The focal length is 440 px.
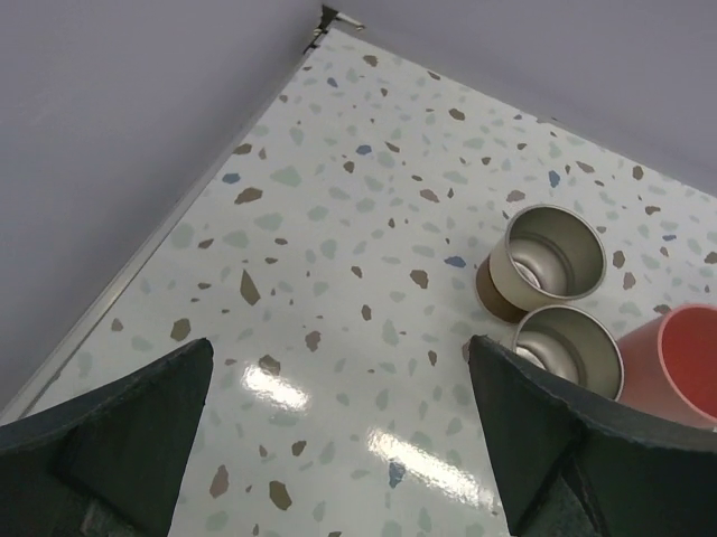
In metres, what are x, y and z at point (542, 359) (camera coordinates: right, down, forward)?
(0.146, 0.072, 0.359)

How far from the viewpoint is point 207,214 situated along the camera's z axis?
1.267 feet

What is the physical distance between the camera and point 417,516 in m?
0.31

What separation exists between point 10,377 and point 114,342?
0.07 meters

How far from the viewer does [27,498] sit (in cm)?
6.5

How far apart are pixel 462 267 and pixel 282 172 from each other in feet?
0.62

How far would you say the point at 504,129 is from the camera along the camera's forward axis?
47.2 centimetres

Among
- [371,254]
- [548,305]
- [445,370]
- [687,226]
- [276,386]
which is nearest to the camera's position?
[548,305]

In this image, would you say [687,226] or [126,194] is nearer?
[126,194]

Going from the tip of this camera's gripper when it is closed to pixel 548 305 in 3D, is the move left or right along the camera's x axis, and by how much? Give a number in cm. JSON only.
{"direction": "right", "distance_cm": 13.3}

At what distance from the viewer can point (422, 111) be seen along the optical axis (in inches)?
18.40

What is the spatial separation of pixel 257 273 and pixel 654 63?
1.371 ft

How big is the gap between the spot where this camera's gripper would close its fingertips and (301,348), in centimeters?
20.8

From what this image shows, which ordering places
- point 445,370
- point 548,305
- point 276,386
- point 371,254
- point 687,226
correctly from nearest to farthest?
point 548,305 → point 276,386 → point 445,370 → point 371,254 → point 687,226

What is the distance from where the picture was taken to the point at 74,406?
0.09 meters

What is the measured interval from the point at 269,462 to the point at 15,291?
8.39 inches

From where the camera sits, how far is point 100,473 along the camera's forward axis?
8.3 cm

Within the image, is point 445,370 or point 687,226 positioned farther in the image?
point 687,226

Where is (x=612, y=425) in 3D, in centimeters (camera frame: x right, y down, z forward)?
(4.2, 2.6, 7.4)

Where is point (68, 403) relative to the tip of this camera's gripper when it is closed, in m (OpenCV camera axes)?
(-0.055, 0.004, -0.056)

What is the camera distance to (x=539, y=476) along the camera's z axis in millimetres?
92

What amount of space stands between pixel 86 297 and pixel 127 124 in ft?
0.46

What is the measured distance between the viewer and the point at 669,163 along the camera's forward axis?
1.583 ft

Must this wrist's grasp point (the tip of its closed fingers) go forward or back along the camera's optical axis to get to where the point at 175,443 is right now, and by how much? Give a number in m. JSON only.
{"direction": "back", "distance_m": 0.032}

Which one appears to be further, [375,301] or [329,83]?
[329,83]

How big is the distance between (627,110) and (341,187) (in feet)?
1.04

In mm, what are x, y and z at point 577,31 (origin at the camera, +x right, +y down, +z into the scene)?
(204, -231, 415)
